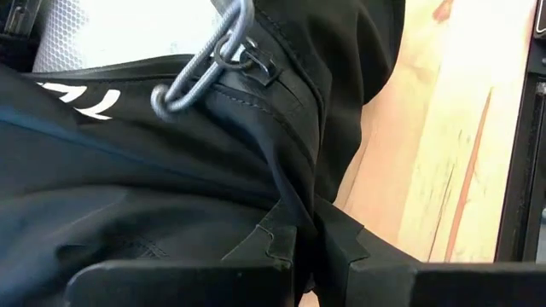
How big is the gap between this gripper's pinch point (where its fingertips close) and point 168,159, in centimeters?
5.6

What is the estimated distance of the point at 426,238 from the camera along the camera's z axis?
0.166m

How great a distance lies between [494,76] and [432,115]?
0.050 metres

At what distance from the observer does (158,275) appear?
3.4cm

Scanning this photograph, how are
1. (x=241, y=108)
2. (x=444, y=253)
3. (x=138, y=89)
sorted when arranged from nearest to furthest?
(x=241, y=108) → (x=138, y=89) → (x=444, y=253)

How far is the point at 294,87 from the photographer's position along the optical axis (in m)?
0.098

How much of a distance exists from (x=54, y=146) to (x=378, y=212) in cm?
17.3

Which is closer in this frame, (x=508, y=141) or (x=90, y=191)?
(x=90, y=191)

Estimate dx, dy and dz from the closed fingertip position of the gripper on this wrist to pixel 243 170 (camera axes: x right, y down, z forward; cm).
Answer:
(-2.3, -1.3, 0.0)

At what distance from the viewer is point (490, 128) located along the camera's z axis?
176 mm

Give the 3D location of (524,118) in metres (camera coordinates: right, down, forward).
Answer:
(0.159, -0.023, 0.174)

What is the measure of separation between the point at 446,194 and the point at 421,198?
0.016 meters

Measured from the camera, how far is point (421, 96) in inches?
7.35

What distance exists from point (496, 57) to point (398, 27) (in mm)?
76

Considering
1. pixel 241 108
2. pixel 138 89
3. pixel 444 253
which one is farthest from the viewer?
pixel 444 253

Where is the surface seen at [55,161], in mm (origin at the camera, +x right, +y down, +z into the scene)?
(-93, 2, 116)

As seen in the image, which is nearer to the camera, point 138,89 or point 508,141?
point 138,89

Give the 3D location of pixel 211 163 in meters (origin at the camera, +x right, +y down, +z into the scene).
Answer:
(-0.026, 0.003, 0.111)

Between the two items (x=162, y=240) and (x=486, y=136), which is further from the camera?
(x=486, y=136)

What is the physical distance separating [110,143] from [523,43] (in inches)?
10.12

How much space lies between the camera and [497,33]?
19.0 cm

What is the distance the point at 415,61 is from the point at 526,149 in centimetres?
8.8

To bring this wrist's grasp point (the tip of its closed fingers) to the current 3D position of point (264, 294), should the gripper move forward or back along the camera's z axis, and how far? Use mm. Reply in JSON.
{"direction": "back", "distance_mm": 74}

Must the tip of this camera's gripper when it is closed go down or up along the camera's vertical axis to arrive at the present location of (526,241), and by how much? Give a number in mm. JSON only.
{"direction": "down", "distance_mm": 31}

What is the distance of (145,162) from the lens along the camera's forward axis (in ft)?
0.368

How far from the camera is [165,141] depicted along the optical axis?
11.4 cm

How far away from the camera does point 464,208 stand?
0.167 meters
